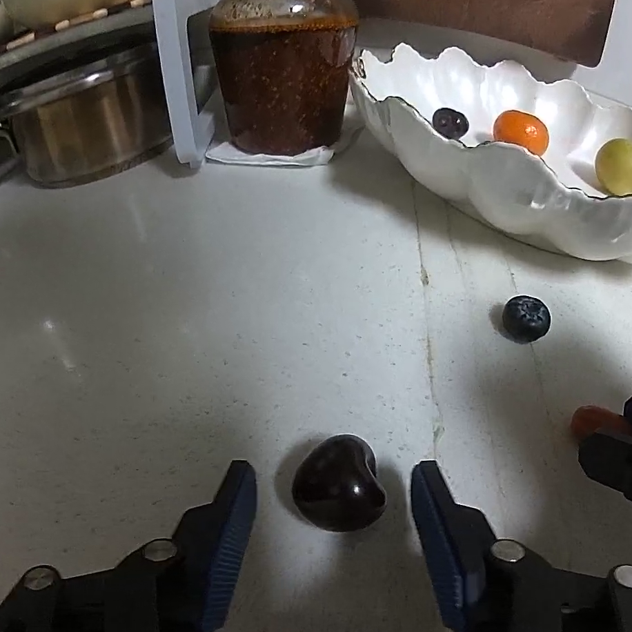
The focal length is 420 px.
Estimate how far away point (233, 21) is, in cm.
19.2
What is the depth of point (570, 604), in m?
0.061
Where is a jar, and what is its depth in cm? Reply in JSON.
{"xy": [285, 23], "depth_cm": 19.3}
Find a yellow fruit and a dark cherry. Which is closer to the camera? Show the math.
Yellow fruit: at (622, 169), depth ~ 23.8 cm
Dark cherry: at (335, 486), depth ~ 11.4 cm
Comparison: 11.4 < 23.8
Closer to the camera: dark cherry
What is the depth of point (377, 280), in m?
0.198
